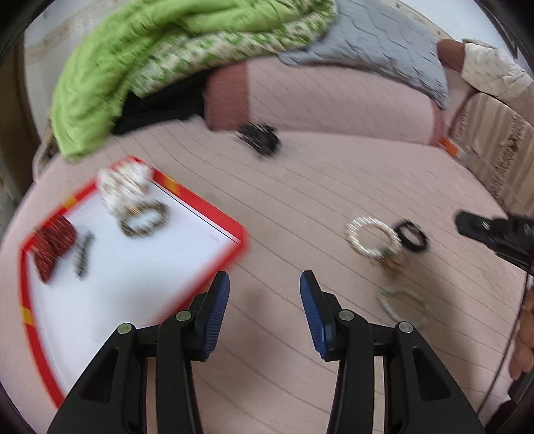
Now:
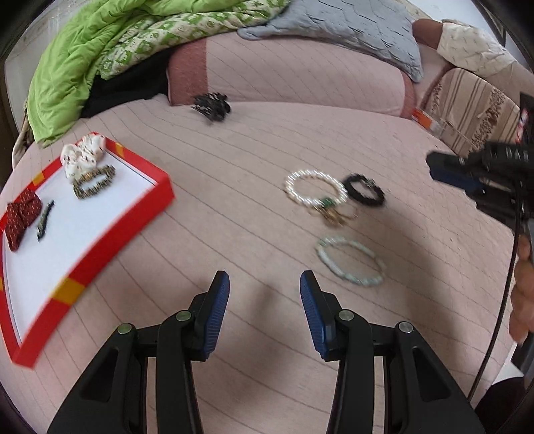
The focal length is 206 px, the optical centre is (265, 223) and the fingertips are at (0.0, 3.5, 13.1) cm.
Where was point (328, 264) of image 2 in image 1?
[388, 312]
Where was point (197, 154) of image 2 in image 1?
[256, 194]
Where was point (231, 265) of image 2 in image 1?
[299, 311]
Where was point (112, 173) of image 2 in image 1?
[166, 212]
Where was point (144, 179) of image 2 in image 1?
[209, 226]
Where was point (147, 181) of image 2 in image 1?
[214, 229]
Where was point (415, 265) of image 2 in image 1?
[450, 304]
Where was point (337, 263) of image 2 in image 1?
[395, 310]
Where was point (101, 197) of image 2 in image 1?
[156, 238]
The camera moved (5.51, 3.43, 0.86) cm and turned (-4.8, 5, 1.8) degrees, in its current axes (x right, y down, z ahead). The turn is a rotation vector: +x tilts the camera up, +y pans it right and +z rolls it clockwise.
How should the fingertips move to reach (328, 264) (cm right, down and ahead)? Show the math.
Same point in image 1: (388, 312)
Lens distortion: too large to triangulate
Depth ≈ 17.3 cm
Right of the camera ≈ 5.6 cm
Down from the camera ≈ 3.7 cm
Offset = (right, down, depth) − fingertips = (5.6, 3.7, 17.3) − (0.0, 3.5, 13.1) = (5.6, 0.2, 4.2) cm
Between the fingers? no
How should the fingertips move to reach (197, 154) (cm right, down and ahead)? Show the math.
Same point in image 1: (256, 194)
Lens distortion: too large to triangulate
Depth ≈ 25.6 cm
Right of the camera ≈ -9.1 cm
Down from the camera ≈ -9.4 cm
Offset = (right, down, depth) − fingertips = (-9.1, -9.4, 25.6) − (0.0, 3.5, 13.1) = (-9.1, -12.9, 12.5) cm
Between the fingers? no
